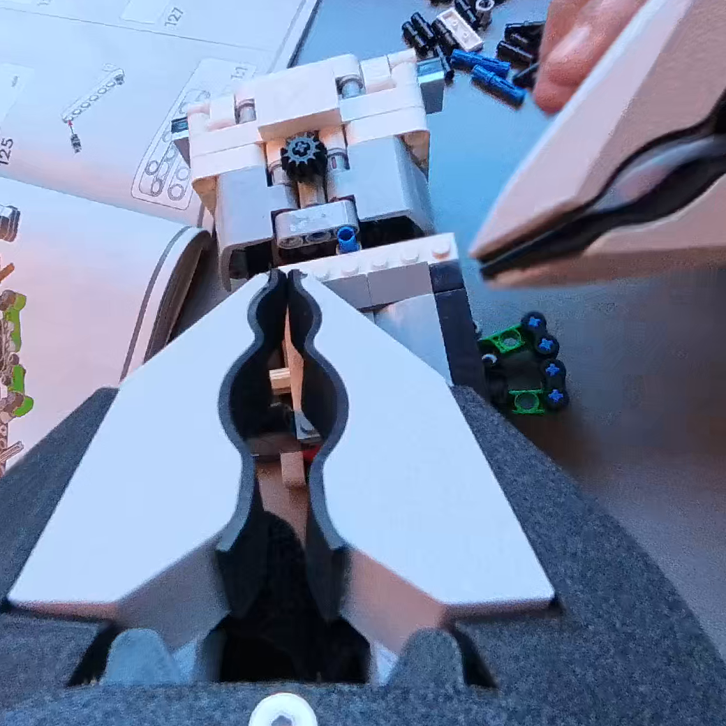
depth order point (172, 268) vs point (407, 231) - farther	point (172, 268)
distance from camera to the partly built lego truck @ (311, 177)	15.7 cm
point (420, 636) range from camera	6.3 cm
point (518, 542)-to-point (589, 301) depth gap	13.3 cm
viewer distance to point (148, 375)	9.5 cm
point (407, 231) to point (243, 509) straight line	10.6 cm
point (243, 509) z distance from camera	7.4 cm
